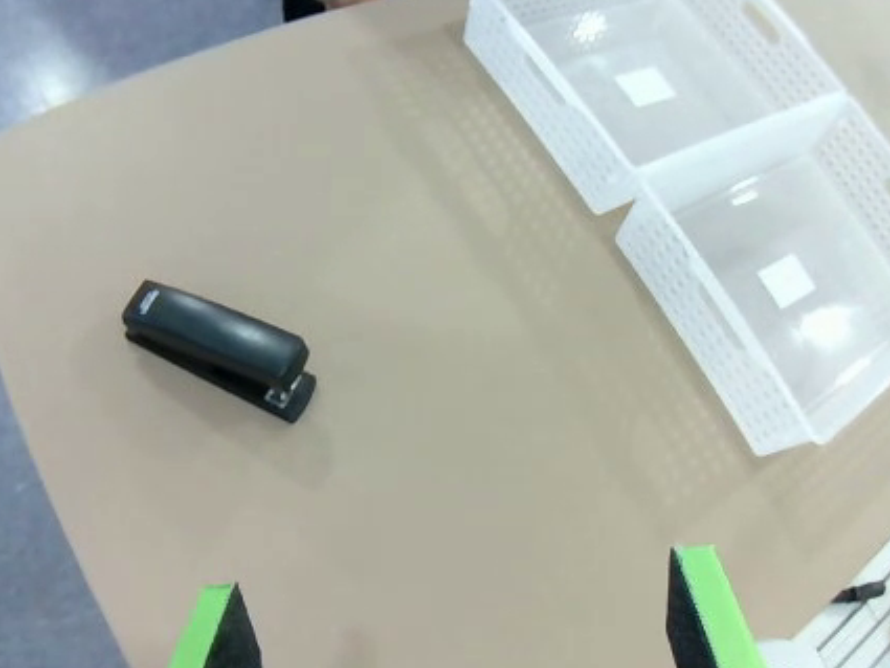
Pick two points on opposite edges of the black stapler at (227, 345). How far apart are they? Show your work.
Physical size ≈ 12.0 cm
Endpoints: (132, 298), (312, 388)
Size in pixels = √((312 - 132)² + (388 - 298)²) = 201 px
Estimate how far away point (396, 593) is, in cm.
43.0
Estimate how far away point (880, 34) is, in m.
0.752
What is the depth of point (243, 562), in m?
0.421
